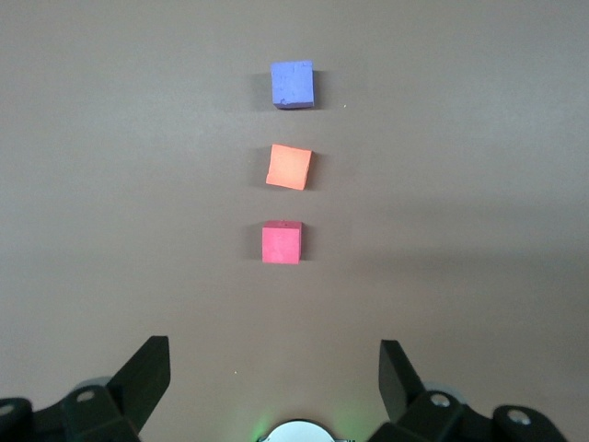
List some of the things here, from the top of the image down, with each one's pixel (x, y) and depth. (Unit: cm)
blue cube: [293, 86]; 52.8 cm
orange cube: [289, 167]; 55.2 cm
pink cube: [281, 239]; 57.5 cm

